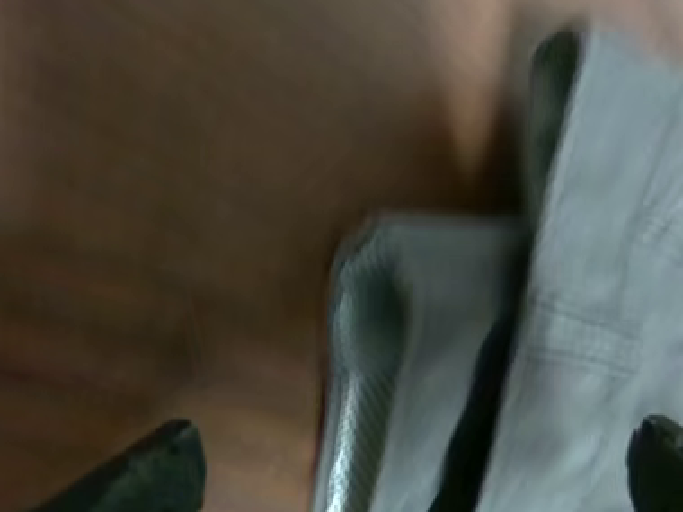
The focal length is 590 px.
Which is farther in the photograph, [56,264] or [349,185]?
[349,185]

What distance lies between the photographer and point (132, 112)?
11.1cm

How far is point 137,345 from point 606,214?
14.0 cm

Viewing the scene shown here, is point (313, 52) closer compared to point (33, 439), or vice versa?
point (33, 439)

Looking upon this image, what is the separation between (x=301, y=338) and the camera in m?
0.129

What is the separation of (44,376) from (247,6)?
0.079m

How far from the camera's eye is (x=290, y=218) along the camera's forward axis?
12.7 cm

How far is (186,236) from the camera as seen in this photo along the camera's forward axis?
0.382 feet

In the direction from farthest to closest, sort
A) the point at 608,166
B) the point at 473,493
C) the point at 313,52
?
the point at 608,166, the point at 473,493, the point at 313,52

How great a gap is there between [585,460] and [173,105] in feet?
0.501

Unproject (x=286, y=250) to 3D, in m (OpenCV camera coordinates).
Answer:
(-0.011, -0.001, 0.127)

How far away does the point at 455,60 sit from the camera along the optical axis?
14.9 cm

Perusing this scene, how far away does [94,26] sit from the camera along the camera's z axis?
0.108 meters

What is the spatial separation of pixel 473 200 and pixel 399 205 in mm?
24

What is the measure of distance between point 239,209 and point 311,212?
16 mm

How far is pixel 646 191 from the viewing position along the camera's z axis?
18.7 centimetres

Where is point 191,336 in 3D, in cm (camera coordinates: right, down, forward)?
(-2.8, 1.5, 11.7)

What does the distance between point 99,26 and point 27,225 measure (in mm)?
37

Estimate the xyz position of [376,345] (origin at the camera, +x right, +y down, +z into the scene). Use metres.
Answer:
(0.008, 0.021, 0.135)

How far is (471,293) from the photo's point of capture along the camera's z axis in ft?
0.476

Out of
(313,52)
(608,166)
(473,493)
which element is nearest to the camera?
(313,52)

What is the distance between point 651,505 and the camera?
3.32 inches

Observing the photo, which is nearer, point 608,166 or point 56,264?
point 56,264
